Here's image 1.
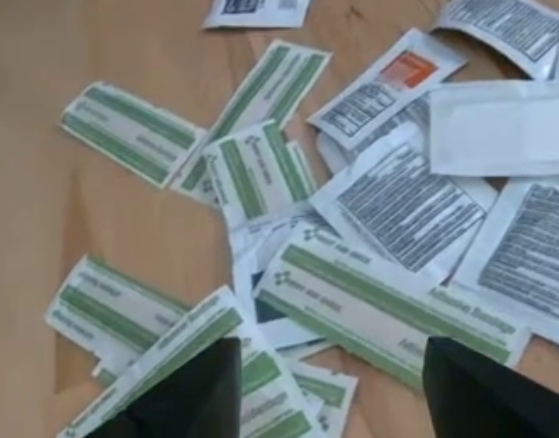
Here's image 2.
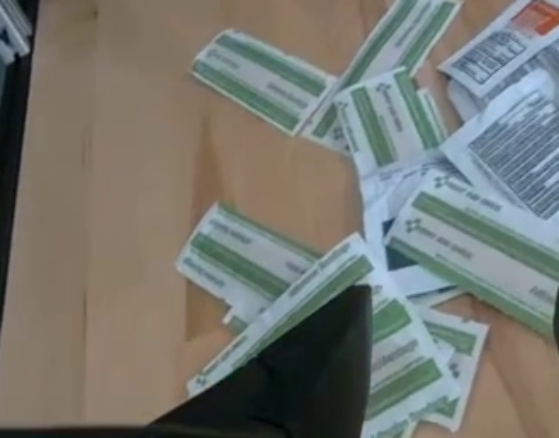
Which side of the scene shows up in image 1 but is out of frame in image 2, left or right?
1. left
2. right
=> 2
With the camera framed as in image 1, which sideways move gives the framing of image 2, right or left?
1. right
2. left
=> 2
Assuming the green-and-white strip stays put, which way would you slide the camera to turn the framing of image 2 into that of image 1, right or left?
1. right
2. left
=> 1
